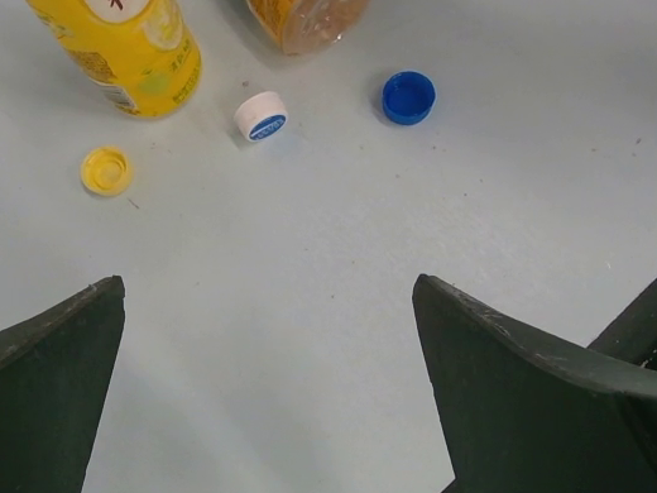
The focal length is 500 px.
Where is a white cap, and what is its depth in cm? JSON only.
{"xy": [262, 116], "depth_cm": 28.2}
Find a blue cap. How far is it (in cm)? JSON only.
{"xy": [408, 97], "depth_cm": 29.6}
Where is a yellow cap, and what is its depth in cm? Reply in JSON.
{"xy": [105, 170], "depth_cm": 31.4}
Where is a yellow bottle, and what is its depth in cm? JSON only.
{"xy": [106, 0], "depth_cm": 22.6}
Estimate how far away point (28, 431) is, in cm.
9.3
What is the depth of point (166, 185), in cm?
30.8
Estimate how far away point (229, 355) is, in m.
0.28
